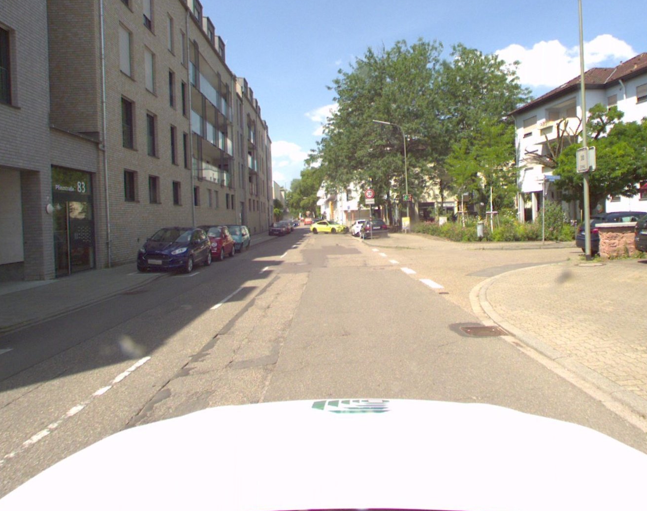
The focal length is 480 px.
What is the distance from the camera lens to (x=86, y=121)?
16.6 m

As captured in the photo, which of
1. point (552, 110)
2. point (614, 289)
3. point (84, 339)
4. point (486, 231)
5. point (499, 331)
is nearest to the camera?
point (499, 331)

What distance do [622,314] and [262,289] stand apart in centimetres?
712

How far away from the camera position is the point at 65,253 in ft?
61.4

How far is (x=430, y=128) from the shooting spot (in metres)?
39.1

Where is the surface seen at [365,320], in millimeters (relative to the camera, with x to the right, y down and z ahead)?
(641, 939, 7182)

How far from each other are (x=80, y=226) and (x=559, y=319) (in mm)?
14626

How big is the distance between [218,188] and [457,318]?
30016 mm

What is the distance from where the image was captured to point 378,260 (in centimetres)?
1711

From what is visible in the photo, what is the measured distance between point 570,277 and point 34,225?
13817 millimetres

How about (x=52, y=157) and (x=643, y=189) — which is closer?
(x=52, y=157)

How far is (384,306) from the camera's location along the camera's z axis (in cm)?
808

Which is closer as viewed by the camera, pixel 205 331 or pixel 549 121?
pixel 205 331

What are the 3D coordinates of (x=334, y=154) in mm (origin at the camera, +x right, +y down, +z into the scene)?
(1017, -8875, 41706)

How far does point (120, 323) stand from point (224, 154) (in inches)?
1297

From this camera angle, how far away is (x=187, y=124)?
27452 millimetres

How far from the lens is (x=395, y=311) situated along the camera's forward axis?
7.80 m

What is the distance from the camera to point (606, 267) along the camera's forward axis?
11797 mm

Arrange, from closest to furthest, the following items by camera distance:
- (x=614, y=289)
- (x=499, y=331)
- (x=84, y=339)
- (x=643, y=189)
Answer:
(x=499, y=331) < (x=84, y=339) < (x=614, y=289) < (x=643, y=189)

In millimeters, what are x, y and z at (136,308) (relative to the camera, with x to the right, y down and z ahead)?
(-3504, 963, 9278)

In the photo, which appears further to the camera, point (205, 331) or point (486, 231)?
point (486, 231)

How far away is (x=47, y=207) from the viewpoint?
13642 mm

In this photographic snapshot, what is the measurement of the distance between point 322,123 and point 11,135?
35218 mm
